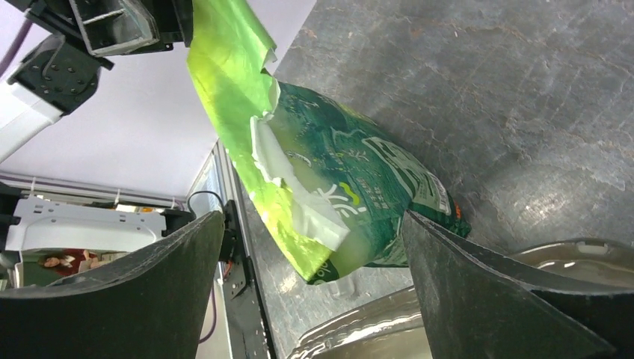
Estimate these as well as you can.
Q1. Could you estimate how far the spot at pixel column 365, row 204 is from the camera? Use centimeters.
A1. Roughly 19.7cm from the viewpoint.

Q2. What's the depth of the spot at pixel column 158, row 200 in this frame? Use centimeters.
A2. Its depth is about 92.5cm.

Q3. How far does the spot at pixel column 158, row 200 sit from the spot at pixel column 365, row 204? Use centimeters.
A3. Close to 87.4cm.

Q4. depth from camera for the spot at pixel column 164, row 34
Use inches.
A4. Approximately 11.8in.

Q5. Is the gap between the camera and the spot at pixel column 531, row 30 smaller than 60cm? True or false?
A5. true

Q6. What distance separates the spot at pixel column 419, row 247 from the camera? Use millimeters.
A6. About 124mm.

